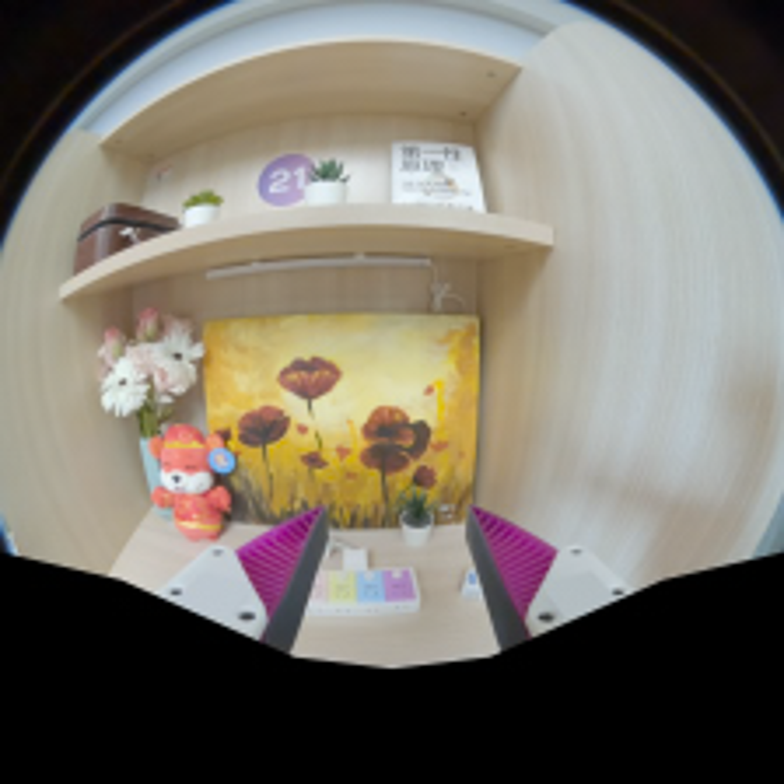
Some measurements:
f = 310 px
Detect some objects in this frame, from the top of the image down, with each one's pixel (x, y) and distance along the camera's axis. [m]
white book: [442, 173]; 0.414 m
purple round sign: [285, 180]; 0.439 m
small potted plant: [327, 183]; 0.311 m
small potted plant: [201, 208]; 0.306 m
flower bouquet: [145, 376]; 0.393 m
yellow flower painting: [337, 414]; 0.512 m
blue vase: [152, 467]; 0.448 m
red plush bear: [187, 488]; 0.428 m
small potted plant: [414, 509]; 0.512 m
white power adapter: [351, 558]; 0.441 m
colorful pill organizer: [376, 589]; 0.379 m

